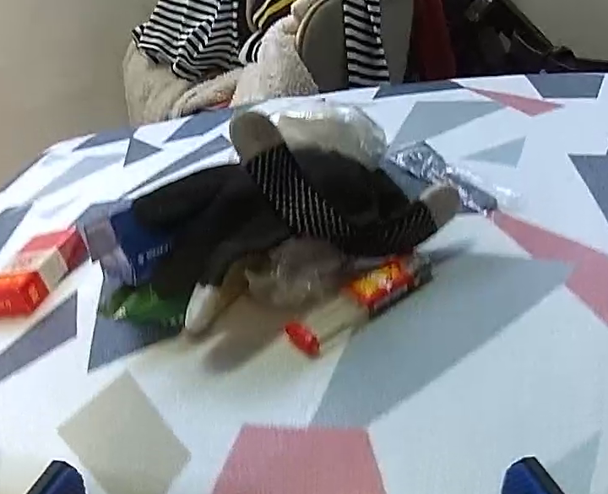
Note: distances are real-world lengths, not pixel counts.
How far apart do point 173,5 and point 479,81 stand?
72.6cm

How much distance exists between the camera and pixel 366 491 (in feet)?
0.570

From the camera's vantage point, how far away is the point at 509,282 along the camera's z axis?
0.253 m

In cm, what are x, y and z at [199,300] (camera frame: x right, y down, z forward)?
(-5.0, 2.5, 24.6)

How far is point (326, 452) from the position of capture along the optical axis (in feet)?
0.633

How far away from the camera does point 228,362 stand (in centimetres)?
25.3

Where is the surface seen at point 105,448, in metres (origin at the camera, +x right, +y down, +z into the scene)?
(-0.095, 0.093, 0.220)

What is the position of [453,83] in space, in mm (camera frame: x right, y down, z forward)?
(179, -202, 590)

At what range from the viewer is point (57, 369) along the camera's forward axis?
0.283 meters

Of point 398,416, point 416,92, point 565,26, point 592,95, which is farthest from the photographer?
point 565,26

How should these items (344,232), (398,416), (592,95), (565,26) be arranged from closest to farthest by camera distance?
(398,416) < (344,232) < (592,95) < (565,26)

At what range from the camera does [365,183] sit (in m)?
0.288

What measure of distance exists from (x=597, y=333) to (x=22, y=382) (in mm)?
320

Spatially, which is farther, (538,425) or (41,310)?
(41,310)

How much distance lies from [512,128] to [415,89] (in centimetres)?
18.8

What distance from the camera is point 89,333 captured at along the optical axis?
0.307 meters

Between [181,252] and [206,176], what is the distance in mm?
44

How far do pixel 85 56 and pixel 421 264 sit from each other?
45.80 inches

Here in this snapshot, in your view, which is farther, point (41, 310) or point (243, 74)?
point (243, 74)

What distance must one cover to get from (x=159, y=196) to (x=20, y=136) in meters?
1.083

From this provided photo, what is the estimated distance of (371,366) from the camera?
0.228m

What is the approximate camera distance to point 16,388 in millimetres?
277

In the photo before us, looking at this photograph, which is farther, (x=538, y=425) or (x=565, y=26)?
(x=565, y=26)
